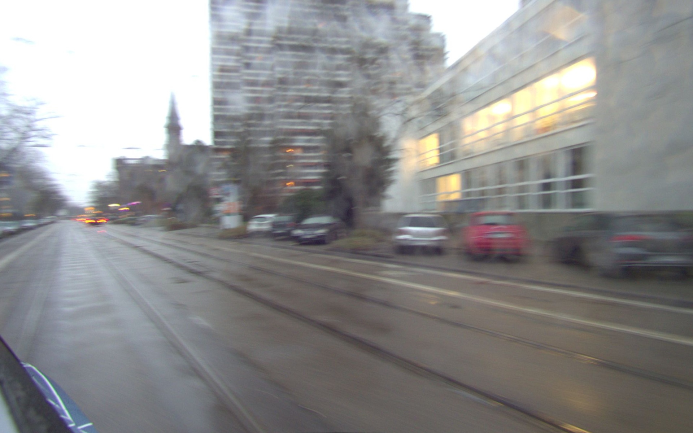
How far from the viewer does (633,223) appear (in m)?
7.48

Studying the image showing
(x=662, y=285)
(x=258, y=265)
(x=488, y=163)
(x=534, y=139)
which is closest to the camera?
(x=662, y=285)

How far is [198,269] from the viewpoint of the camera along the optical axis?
9.70 metres

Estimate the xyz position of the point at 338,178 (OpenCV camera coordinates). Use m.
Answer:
(-0.19, -2.34, 23.30)

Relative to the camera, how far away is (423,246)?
12.2 m

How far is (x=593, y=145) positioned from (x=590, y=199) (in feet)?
7.29

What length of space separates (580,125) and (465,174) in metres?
10.3

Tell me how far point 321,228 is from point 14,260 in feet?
38.5

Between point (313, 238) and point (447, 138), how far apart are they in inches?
632

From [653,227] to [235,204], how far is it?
26946mm

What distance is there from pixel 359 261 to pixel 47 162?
204ft

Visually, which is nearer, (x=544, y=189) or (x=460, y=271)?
(x=460, y=271)

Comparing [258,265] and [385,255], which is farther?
[385,255]

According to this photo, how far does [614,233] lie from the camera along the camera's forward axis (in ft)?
25.1

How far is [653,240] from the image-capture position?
7236 millimetres

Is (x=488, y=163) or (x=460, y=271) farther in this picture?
(x=488, y=163)

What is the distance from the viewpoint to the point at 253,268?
9.73 metres

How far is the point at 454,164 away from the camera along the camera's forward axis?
2653cm

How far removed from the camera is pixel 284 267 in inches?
381

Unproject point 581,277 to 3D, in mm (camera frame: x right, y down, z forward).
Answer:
(5060, 1268, 7593)

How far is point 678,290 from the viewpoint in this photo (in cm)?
659

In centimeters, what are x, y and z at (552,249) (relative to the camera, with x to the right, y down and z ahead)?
(627, 98, 1067)

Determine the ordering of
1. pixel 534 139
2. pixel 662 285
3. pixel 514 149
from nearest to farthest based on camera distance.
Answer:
1. pixel 662 285
2. pixel 534 139
3. pixel 514 149
